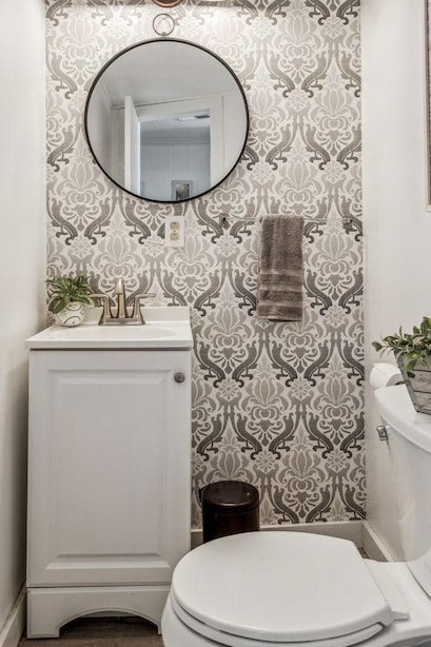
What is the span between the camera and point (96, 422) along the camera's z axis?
6.30ft

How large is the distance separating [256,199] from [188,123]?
391 millimetres

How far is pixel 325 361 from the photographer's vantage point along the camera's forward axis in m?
2.39

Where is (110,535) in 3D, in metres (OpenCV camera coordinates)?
(-0.32, 0.64, 1.95)

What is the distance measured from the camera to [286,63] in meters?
2.28

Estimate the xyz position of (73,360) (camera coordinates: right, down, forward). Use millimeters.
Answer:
(-437, 112, 1891)

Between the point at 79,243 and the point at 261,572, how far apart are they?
1.37 meters

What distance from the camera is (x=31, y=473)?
1.91 metres

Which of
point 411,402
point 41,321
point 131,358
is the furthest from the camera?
point 41,321

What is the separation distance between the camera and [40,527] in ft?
6.33

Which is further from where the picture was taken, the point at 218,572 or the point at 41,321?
the point at 41,321

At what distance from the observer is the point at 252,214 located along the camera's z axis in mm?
2326

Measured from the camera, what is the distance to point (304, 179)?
2321 mm

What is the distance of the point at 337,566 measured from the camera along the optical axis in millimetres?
1417

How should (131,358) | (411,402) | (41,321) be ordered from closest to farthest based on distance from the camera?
(411,402) → (131,358) → (41,321)

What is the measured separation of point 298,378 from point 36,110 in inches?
54.8

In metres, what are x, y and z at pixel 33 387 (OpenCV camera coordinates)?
(-0.56, 0.19, 1.89)

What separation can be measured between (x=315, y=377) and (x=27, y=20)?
5.40 feet

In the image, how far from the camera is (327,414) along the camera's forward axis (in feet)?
7.91

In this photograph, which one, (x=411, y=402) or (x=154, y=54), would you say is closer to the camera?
(x=411, y=402)

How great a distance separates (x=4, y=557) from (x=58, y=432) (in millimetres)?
375

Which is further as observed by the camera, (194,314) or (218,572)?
(194,314)

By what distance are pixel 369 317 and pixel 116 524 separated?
1146 mm
